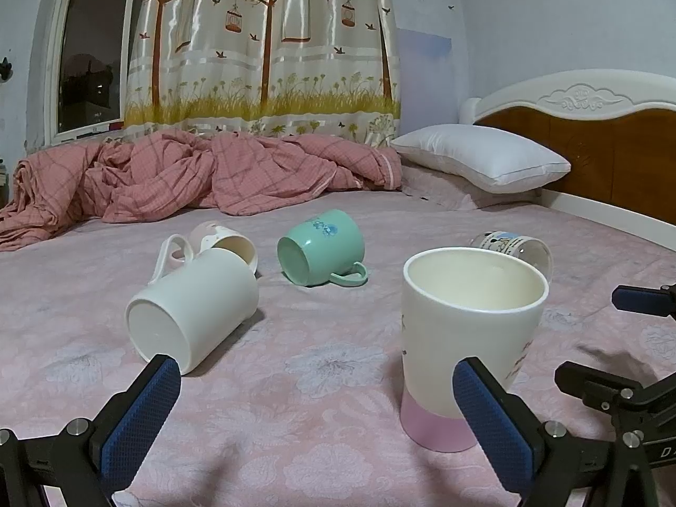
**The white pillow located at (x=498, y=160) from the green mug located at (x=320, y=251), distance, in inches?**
28.0 inches

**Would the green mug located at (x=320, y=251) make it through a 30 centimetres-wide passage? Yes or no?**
yes

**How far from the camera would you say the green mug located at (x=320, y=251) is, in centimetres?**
40.2 centimetres

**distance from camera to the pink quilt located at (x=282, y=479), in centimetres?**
14.7 centimetres

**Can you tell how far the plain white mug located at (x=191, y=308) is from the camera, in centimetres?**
23.5 centimetres

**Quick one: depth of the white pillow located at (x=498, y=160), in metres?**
0.787 metres

